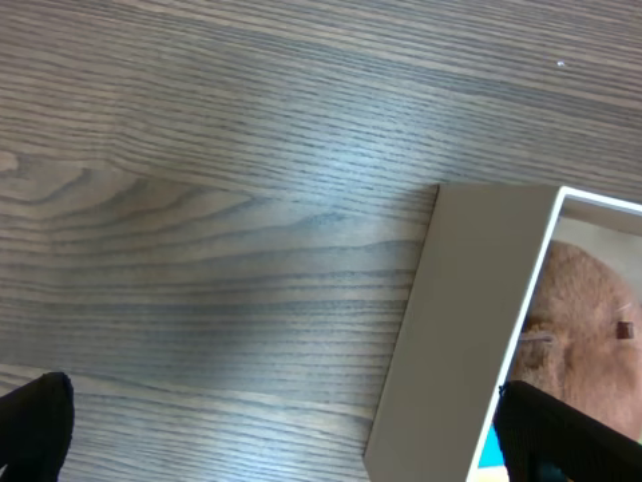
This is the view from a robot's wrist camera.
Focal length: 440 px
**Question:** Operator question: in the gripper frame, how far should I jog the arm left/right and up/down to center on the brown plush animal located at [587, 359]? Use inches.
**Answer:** 4.6 inches to the right / 1.7 inches down

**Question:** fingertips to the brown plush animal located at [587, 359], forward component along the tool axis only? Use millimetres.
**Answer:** 60 millimetres

